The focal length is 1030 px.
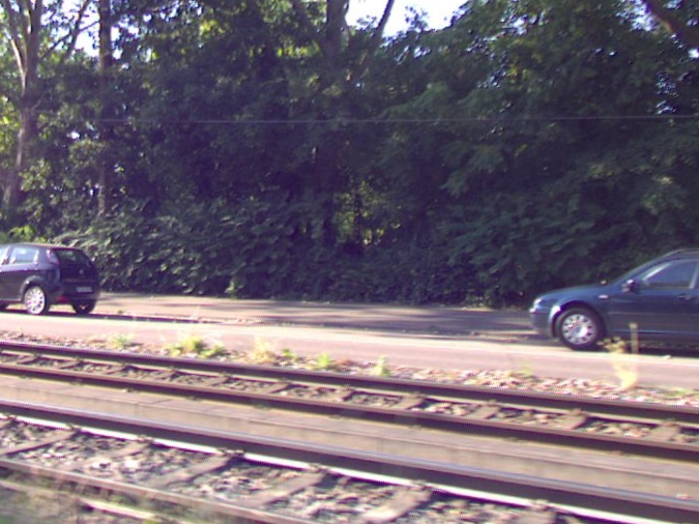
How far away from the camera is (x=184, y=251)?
25520mm

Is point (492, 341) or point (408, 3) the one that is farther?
point (408, 3)

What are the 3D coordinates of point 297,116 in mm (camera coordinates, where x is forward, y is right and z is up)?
(23754, -1181, 3219)

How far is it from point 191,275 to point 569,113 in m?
9.29

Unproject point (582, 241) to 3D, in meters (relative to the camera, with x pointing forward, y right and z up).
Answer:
(21.54, 4.34, 0.41)

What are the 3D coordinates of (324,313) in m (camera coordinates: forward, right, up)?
(21.94, -0.55, -1.03)

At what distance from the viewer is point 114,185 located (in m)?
26.9

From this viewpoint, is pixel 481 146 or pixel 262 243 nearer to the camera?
pixel 481 146

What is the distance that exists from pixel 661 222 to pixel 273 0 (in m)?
10.7

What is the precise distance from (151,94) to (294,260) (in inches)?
207

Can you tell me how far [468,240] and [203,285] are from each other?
6575 mm

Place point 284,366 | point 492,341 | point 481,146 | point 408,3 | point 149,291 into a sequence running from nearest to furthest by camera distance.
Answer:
point 284,366 → point 492,341 → point 481,146 → point 149,291 → point 408,3

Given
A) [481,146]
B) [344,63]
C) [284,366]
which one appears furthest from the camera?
[344,63]

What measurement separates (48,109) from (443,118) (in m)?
10.9

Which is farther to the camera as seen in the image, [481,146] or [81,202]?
[81,202]

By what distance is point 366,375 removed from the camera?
10637 millimetres

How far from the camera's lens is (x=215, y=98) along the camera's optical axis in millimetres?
23415

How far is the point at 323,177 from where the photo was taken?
25917 millimetres

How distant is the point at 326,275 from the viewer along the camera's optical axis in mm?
24311

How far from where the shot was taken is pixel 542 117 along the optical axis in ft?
74.9

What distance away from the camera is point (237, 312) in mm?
22255

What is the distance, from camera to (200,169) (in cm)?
2685

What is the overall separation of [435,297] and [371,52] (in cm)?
565
